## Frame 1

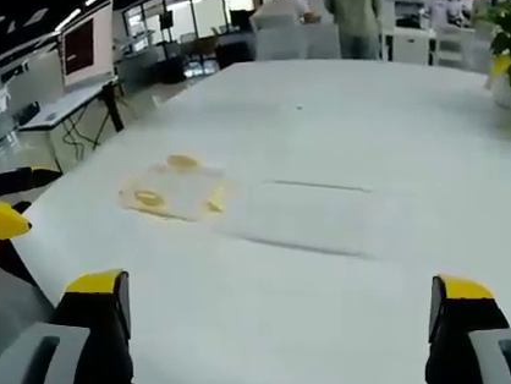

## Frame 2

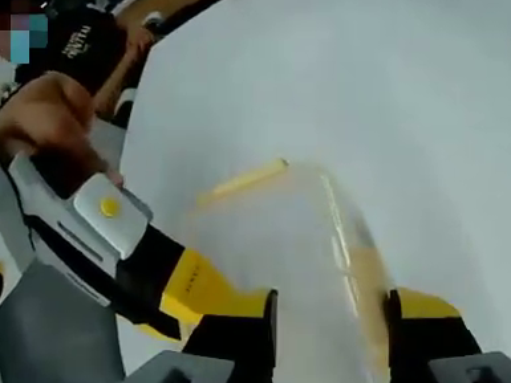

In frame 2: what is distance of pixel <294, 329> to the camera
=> 7.4 inches
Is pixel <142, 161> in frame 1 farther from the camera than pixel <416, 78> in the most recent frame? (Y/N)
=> Y
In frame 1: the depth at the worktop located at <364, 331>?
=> 7.2 inches
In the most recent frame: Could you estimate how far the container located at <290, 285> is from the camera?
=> 8.0 inches
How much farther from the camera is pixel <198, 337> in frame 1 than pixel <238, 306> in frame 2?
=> 4.4 inches
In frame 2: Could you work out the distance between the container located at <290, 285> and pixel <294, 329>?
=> 1.3 inches
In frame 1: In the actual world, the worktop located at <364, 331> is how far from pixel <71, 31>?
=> 42.7 inches
